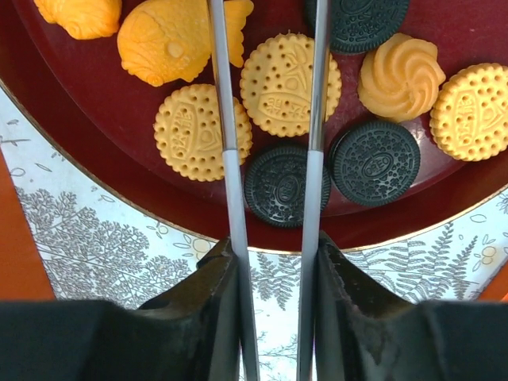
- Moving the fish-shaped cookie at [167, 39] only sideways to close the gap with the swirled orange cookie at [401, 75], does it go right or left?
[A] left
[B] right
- B
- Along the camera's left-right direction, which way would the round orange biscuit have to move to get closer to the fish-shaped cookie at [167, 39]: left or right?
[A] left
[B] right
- A
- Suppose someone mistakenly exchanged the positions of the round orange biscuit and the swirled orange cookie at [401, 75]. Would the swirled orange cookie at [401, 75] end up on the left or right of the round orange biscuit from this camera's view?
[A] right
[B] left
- B
